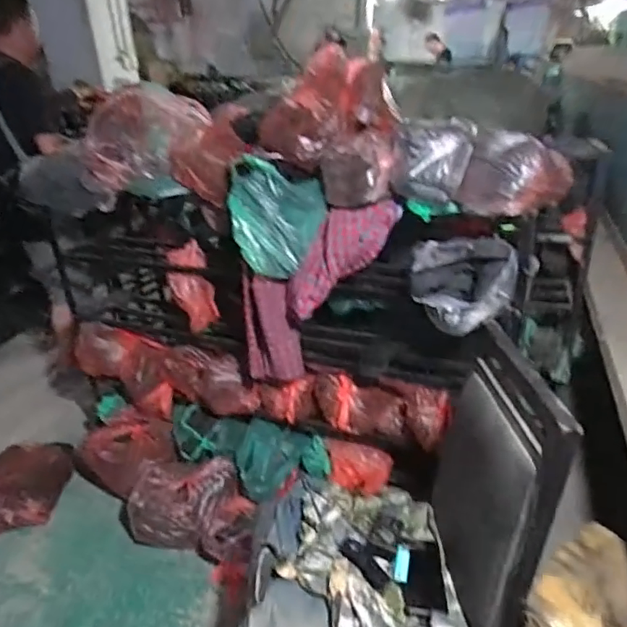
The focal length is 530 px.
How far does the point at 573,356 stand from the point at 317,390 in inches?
37.09

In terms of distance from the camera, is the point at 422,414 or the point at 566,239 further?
the point at 566,239

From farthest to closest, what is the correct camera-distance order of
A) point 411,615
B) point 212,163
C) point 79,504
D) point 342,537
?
point 79,504 → point 212,163 → point 342,537 → point 411,615

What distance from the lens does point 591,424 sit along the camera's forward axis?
180.5cm

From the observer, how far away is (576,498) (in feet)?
5.533

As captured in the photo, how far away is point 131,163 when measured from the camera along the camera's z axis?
4.775 ft

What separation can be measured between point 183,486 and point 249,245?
0.871 m

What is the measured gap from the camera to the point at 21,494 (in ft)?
5.960

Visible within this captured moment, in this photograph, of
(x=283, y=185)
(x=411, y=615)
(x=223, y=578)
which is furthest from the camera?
(x=223, y=578)

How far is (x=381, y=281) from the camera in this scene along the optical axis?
1740mm

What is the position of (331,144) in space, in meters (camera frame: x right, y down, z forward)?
(0.043, -0.401, 1.257)

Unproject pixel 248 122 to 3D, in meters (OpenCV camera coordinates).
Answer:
(-0.191, -0.560, 1.559)

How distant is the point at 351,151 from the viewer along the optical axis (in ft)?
3.949

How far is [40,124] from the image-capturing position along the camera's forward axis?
2.247 m

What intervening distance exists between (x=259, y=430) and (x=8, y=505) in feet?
2.929

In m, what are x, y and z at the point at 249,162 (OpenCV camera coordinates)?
(-0.152, -0.361, 1.269)

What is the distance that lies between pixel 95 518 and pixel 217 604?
56.8cm

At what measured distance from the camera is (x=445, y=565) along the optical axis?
1.074 metres

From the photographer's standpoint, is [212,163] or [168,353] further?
[168,353]

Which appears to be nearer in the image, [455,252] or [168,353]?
[455,252]

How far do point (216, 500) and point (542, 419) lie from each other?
1.226m

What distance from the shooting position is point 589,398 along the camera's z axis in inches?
70.68

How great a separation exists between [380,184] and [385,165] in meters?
0.043
